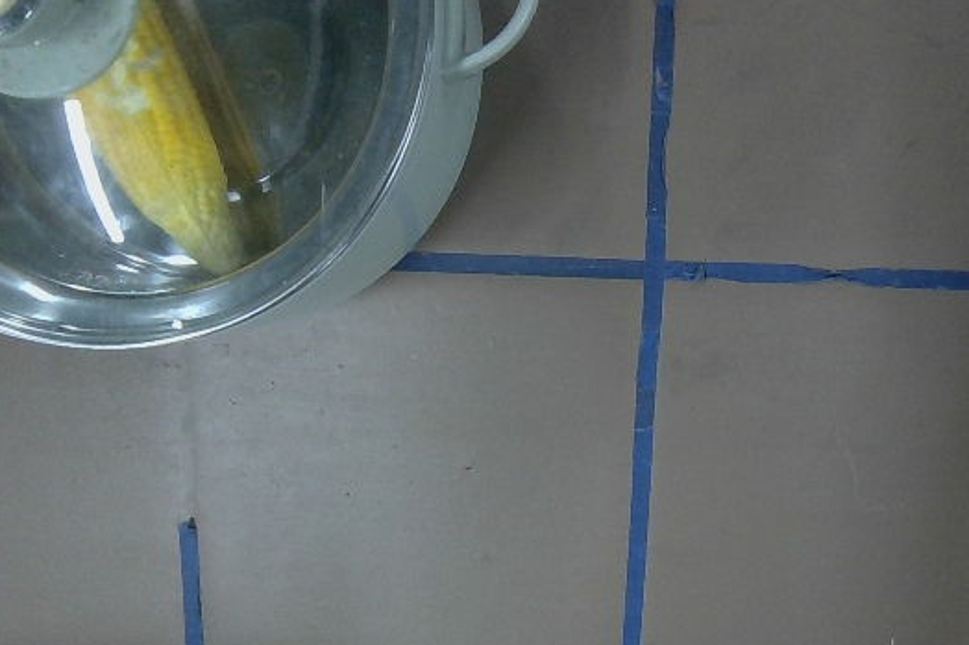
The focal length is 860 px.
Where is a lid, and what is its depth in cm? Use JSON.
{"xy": [196, 109], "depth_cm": 34.3}
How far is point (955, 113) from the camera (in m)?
0.42
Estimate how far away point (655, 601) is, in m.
0.47
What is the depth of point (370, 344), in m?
0.45
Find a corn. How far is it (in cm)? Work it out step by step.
Pixel: (145, 113)
Opposite edges: (103, 162), (206, 119)
Span in pixels = sqrt((206 - 103)^2 + (162 - 119)^2) = 112 px
True span ≈ 4.2 cm
Distance = focal length * true span / span in pixels = 860 * 4.2 / 112 = 32.2 cm
